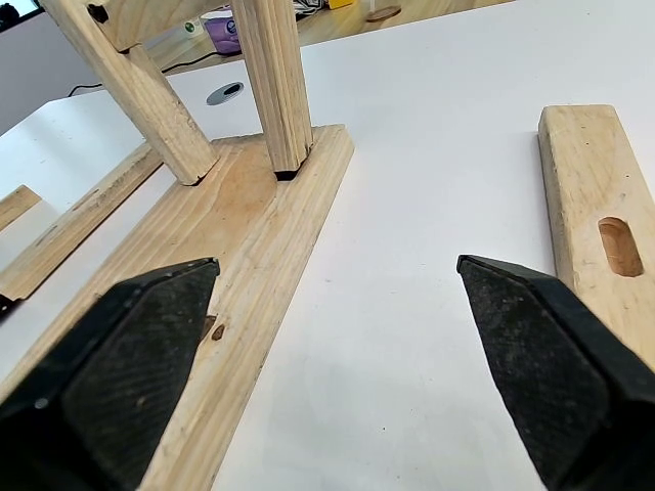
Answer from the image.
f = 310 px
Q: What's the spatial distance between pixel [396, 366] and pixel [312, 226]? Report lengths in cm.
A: about 10.3 centimeters
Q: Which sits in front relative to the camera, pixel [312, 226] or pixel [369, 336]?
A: pixel [369, 336]
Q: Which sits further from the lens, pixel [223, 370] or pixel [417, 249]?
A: pixel [417, 249]
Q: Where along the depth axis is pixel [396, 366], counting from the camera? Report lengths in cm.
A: about 13.8 centimeters
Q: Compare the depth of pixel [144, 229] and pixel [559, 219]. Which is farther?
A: pixel [144, 229]
